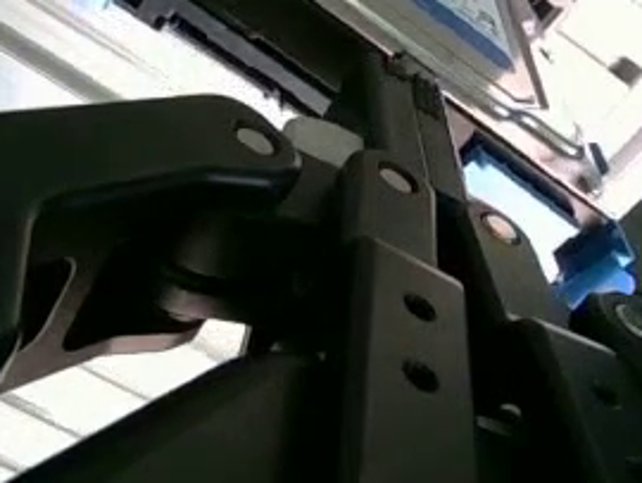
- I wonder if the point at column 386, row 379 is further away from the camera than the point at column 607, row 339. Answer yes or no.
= no
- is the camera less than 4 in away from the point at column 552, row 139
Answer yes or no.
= no
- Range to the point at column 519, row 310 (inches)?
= 4.3
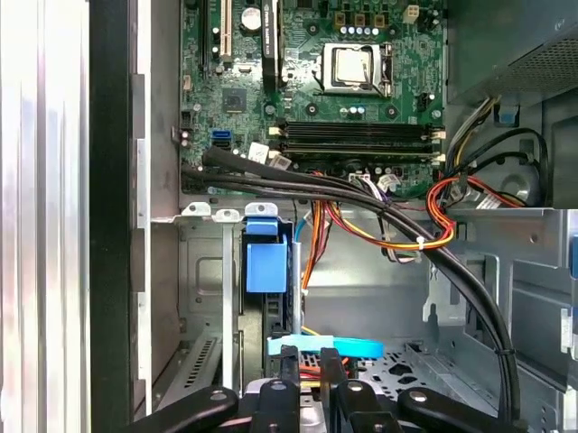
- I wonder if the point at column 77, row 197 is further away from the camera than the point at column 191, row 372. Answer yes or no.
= yes
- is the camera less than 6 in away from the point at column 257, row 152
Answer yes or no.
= no
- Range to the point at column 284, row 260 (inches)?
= 7.5
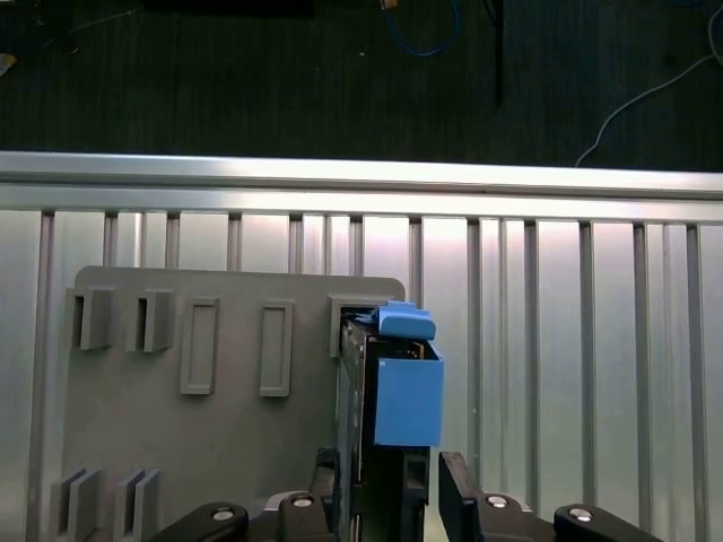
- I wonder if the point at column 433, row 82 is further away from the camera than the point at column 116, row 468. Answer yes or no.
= yes
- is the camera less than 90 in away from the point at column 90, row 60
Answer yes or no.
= yes
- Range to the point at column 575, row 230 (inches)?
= 12.1
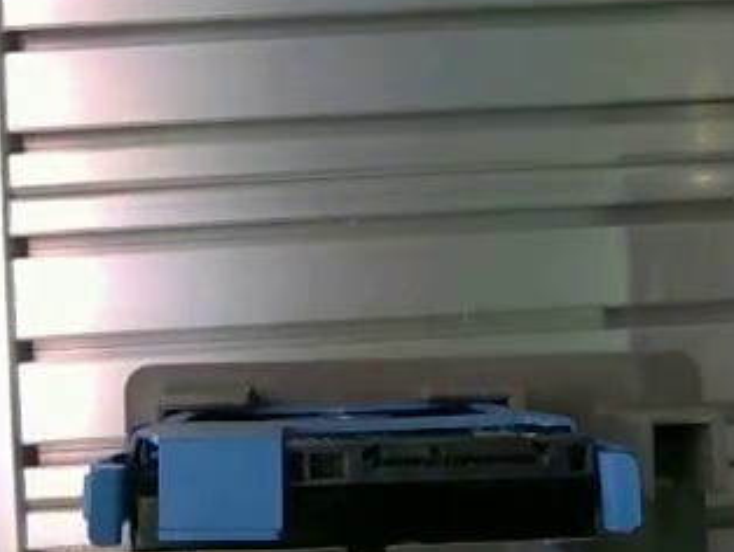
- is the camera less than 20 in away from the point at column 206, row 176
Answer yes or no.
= yes
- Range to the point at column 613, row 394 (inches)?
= 14.0
